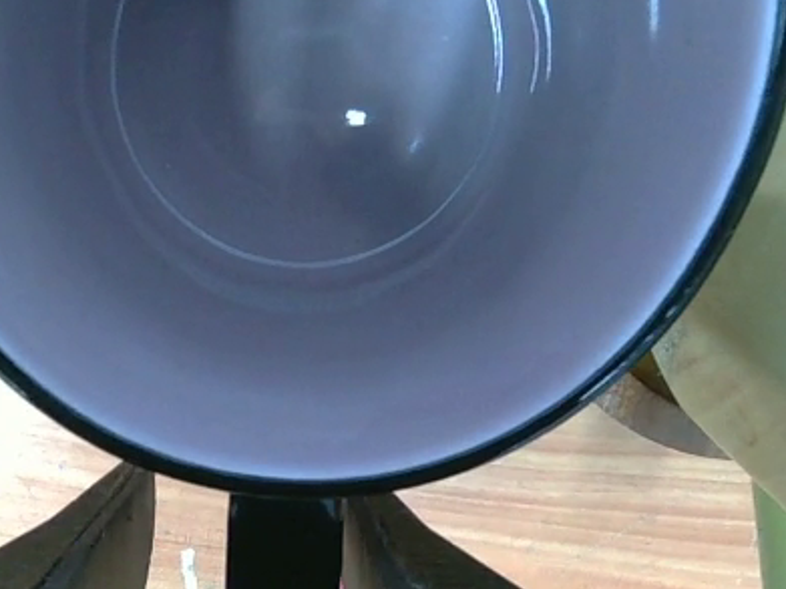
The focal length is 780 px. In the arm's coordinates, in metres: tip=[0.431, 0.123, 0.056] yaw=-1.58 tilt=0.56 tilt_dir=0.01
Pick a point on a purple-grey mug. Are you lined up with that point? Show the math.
Purple-grey mug: at (304, 143)
Where the gripper would land: (244, 481)
Error right in the picture: about 0.011 m
Error up in the picture: about 0.062 m
Picture right, in the arm's axes = (cos(yaw), sin(yaw)) = (cos(-1.58), sin(-1.58)) = (-0.009, -1.000)
Picture up, in the arm's axes = (-sin(yaw), cos(yaw)) = (1.000, -0.009)
Move = error right * picture right + error up * picture up = 0.011 * (-0.009, -1.000) + 0.062 * (1.000, -0.009) = (0.062, -0.012) m
Target = tip + move = (0.431, 0.123) + (0.062, -0.012) = (0.493, 0.111) m
Distance to move = sqrt(0.062^2 + (-0.012)^2) = 0.063 m
Lined up (within 0.02 m)? 0.063 >= 0.02, so no
